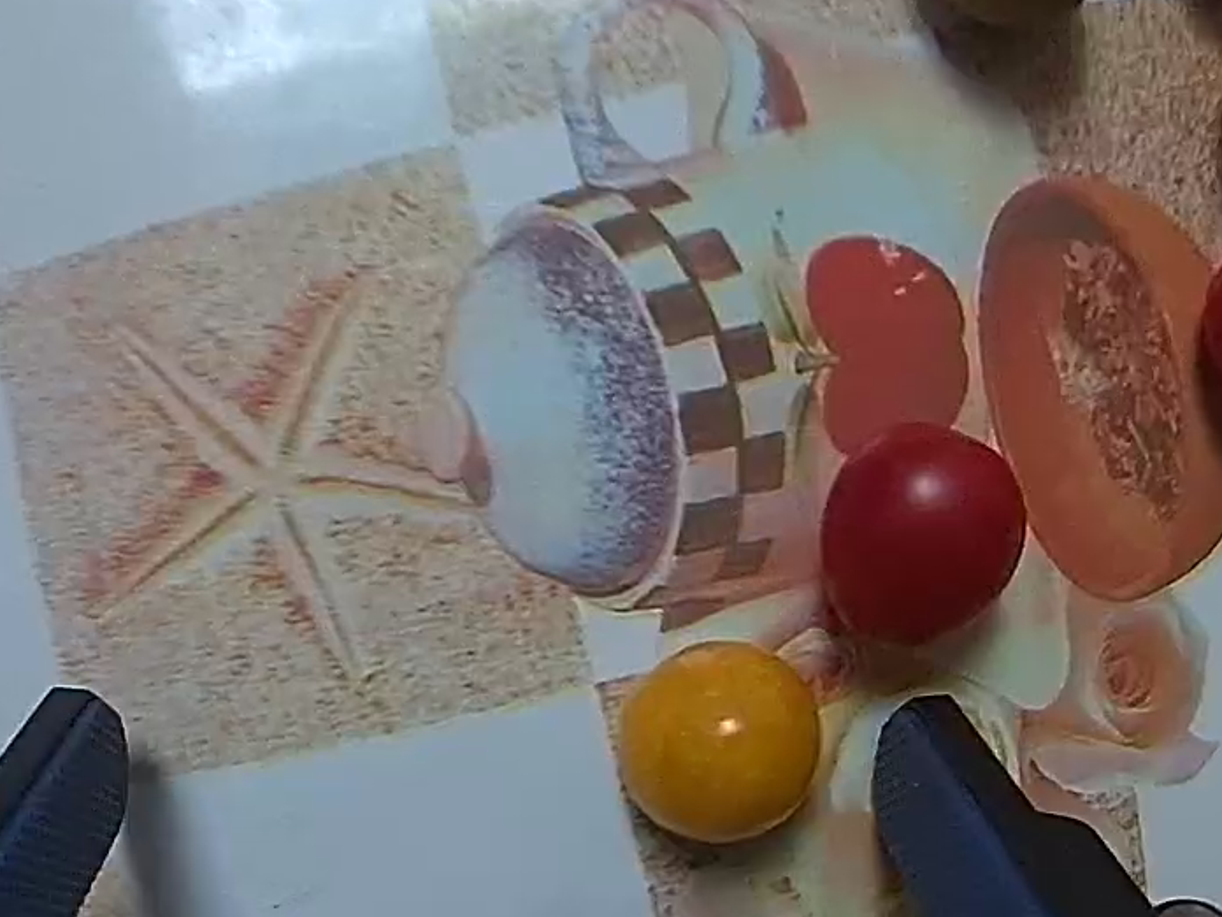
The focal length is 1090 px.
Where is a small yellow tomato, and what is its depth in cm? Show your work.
Pixel: (724, 719)
Edge pixels: (618, 743), (819, 743)
Size in pixels = 819 - 618 = 201 px
Actual size ≈ 2.1 cm
Depth = focal length × actual size / size in pixels = 1090 × 2.1 / 201 = 11.4 cm
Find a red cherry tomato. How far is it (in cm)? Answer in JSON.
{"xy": [919, 538], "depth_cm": 10.4}
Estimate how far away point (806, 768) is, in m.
0.10
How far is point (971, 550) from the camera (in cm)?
10.3
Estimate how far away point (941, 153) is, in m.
0.12
